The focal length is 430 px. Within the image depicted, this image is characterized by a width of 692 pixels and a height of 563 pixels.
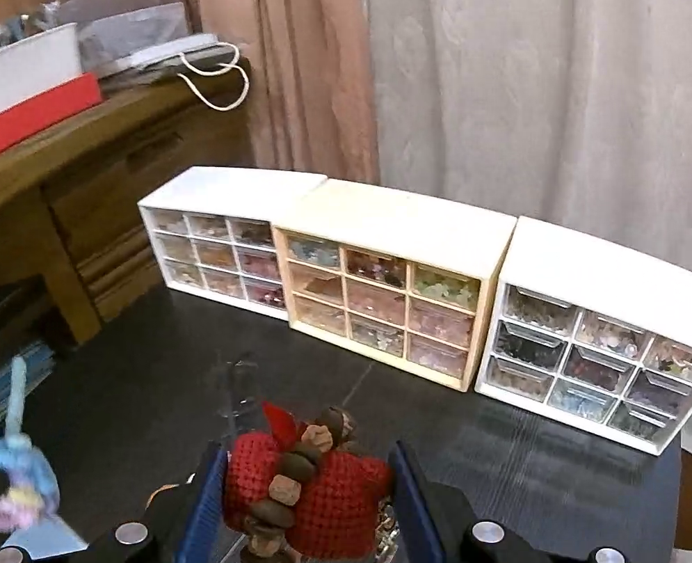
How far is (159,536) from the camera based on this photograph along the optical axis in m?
0.069

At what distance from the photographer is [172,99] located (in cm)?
52.9

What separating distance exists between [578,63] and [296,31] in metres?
0.498

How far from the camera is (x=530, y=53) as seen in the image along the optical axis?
62.5 cm

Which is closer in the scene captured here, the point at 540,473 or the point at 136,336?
the point at 540,473

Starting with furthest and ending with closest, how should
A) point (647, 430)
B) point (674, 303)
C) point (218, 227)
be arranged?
point (218, 227)
point (647, 430)
point (674, 303)

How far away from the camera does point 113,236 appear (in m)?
0.552

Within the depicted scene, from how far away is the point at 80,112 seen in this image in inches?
16.15

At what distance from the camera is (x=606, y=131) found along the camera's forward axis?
0.618 m

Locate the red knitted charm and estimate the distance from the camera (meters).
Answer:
(307, 497), 0.097 meters

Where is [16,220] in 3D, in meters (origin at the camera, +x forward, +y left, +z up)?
(0.412, 0.401, 0.092)

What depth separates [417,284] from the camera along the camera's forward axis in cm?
31.8

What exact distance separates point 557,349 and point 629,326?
2.42 inches

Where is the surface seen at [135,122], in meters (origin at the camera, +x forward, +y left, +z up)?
(0.484, 0.264, 0.216)

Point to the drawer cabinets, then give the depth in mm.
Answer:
(377, 298), 347 mm

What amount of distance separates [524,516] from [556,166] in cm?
66.1

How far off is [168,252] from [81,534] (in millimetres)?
317

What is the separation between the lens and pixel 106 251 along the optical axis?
548 mm

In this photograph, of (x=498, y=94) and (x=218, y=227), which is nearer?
(x=218, y=227)
